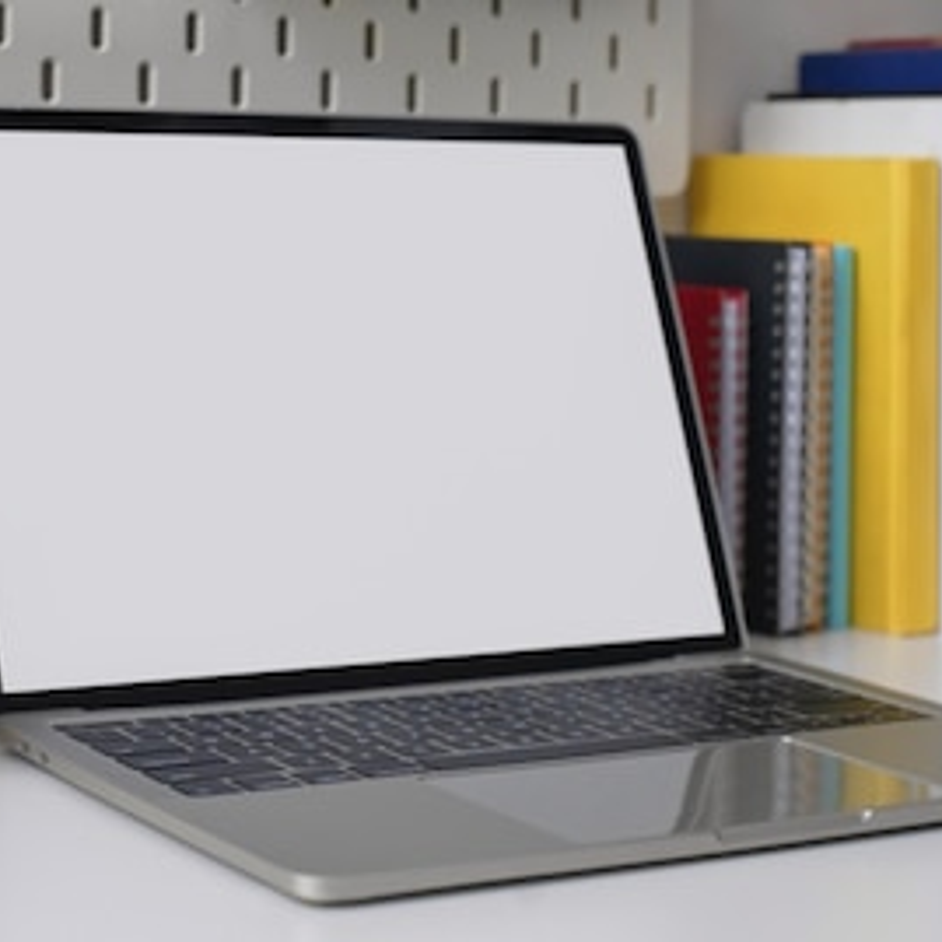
Input: What does the laptop keyboard measure lengthwise?
Output: 1.0 feet.
Input: What would a ruler say the yellow book at (877, 348) is, lengthwise?
Output: 0.6 feet.
Input: In the actual world, the yellow book at (877, 348) is how far from the laptop keyboard at (474, 730)?
Output: 1.2 feet.
